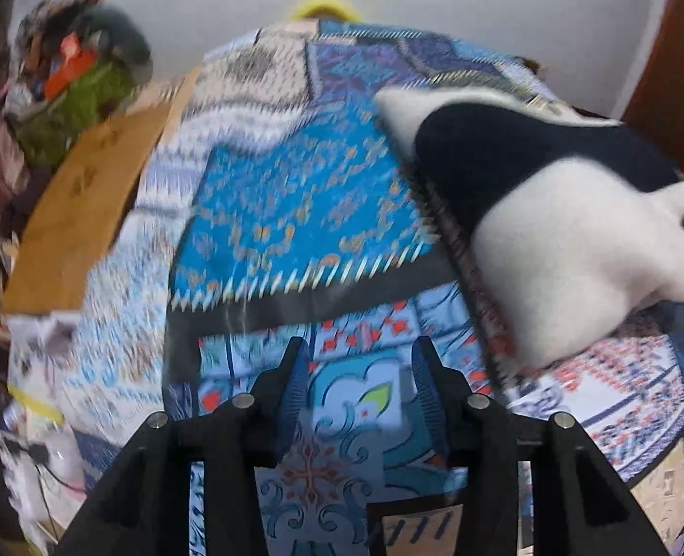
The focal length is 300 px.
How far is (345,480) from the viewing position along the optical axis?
4.57 inches

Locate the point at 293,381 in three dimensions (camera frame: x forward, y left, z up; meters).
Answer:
(0.094, 0.016, -0.034)

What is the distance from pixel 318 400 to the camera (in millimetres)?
152

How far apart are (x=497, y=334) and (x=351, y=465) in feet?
0.33

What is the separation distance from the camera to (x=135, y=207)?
0.30 metres

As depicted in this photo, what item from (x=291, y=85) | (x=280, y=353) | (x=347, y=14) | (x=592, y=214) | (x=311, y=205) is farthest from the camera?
(x=347, y=14)

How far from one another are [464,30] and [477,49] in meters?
0.92

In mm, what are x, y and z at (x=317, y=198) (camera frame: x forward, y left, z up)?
(241, 21, 66)

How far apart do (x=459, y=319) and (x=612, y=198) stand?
104 millimetres

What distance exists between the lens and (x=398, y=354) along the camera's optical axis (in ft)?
0.51

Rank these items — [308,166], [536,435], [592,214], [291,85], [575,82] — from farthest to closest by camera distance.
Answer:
[575,82], [291,85], [308,166], [592,214], [536,435]

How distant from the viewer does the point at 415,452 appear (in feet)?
0.38

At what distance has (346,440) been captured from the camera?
0.428 feet

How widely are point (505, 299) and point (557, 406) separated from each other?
6.2 centimetres

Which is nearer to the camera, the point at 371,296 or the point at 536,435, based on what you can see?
the point at 536,435

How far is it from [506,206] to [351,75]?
0.45 metres

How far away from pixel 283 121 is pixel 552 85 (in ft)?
6.25

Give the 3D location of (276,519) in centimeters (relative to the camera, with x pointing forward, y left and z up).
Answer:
(11.1, 3.5, -12.3)

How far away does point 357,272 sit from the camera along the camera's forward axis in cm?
20.0

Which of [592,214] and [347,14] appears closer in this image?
[592,214]

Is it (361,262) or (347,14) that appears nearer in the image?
(361,262)

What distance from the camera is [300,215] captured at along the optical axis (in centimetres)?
23.4

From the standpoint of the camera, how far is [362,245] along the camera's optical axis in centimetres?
21.0
